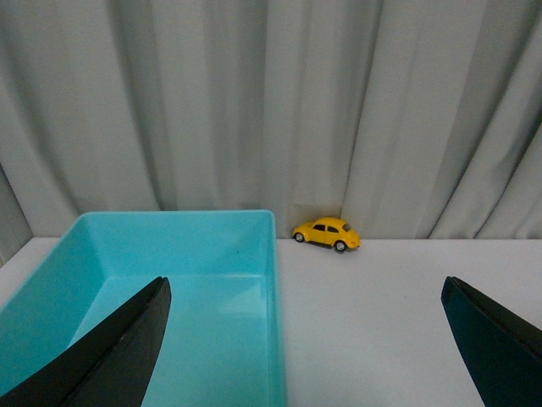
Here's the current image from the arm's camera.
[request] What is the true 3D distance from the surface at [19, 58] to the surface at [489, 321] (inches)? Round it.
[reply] ~20 inches
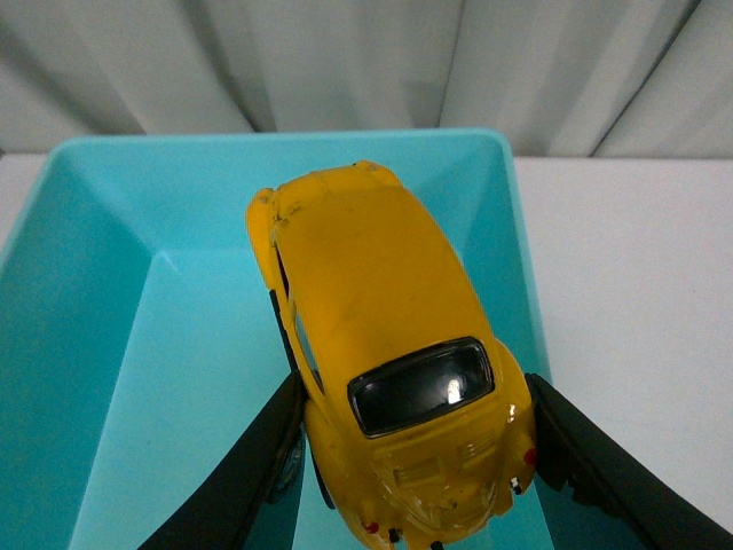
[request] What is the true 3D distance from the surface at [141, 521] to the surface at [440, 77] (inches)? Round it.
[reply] ~12 inches
